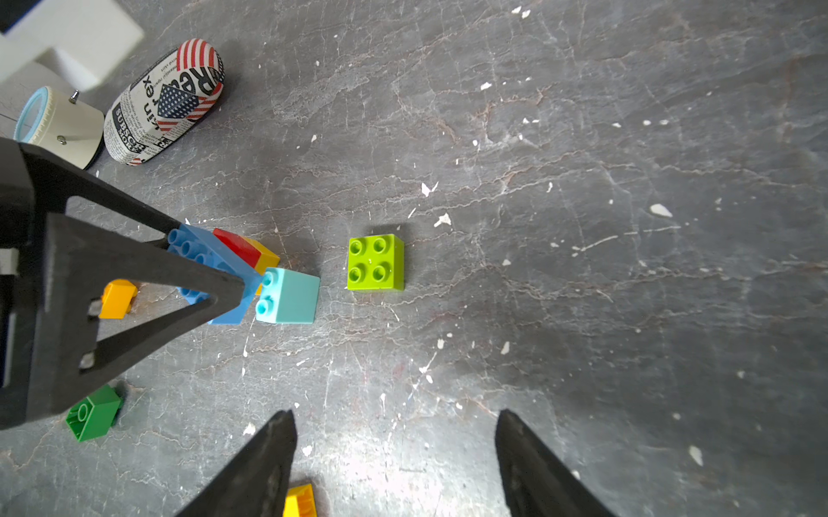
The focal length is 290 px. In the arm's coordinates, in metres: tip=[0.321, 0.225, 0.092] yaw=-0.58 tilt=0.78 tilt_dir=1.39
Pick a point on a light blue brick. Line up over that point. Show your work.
Light blue brick: pixel (289, 297)
Spot straight below the gripper: (449, 387)
Error right in the picture ≈ -0.095 m
Error up in the picture ≈ 0.048 m
Picture right, in the arm's axes = (cos(yaw), sin(yaw)) = (cos(-0.58), sin(-0.58)) = (0.836, -0.548)
Picture up, in the arm's axes = (-sin(yaw), cos(yaw)) = (0.548, 0.836)
Move = error right × picture right + error up × picture up = -0.095 × (0.836, -0.548) + 0.048 × (0.548, 0.836) = (-0.053, 0.092) m
Target = tip + move = (0.321, 0.225) + (-0.053, 0.092) = (0.268, 0.317) m
Distance to move = √((-0.053)² + 0.092²) = 0.106 m
Lined up to begin with (within 0.02 m)? 0.106 ≥ 0.02, so no
